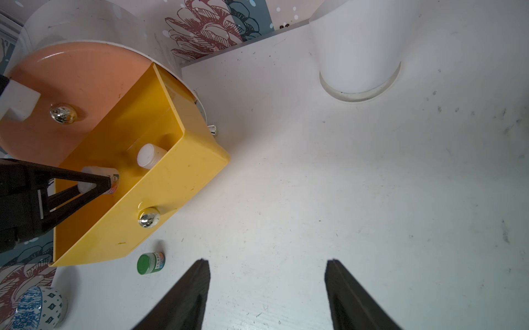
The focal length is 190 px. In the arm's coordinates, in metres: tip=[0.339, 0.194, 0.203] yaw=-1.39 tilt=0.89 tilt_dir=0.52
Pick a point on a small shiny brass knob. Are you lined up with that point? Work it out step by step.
Small shiny brass knob: pixel (149, 214)
Spot straight below the gripper: (318, 248)
Gap right in the image ≈ -0.170 m
Gap up in the image ≈ 0.036 m
Image right, in the arm's axes = (cos(yaw), sin(yaw)) = (cos(-1.39), sin(-1.39)) = (0.180, -0.984)
Image up, in the arm's axes = (-sin(yaw), cos(yaw)) = (0.984, 0.180)
Move = gap right × image right + gap up × image up = -0.170 × (0.180, -0.984) + 0.036 × (0.984, 0.180) = (0.005, 0.174) m
Goal = tip + move = (0.339, 0.194) + (0.005, 0.174) = (0.344, 0.368) m
Distance to move = √(0.005² + 0.174²) = 0.174 m
Lined up (within 0.02 m)? 0.174 ≥ 0.02, so no
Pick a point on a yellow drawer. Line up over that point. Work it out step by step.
Yellow drawer: pixel (98, 242)
Spot straight below the gripper: (318, 248)
Gap right in the image ≈ -0.229 m
Gap up in the image ≈ 0.007 m
Image right, in the arm's axes = (cos(yaw), sin(yaw)) = (cos(-1.39), sin(-1.39)) = (0.180, -0.984)
Image up, in the arm's axes = (-sin(yaw), cos(yaw)) = (0.984, 0.180)
Move = gap right × image right + gap up × image up = -0.229 × (0.180, -0.984) + 0.007 × (0.984, 0.180) = (-0.034, 0.227) m
Goal = tip + move = (0.339, 0.194) + (-0.034, 0.227) = (0.305, 0.421) m
Distance to move = √((-0.034)² + 0.227²) = 0.230 m
Lined up already (within 0.02 m)? 0.230 ≥ 0.02, so no
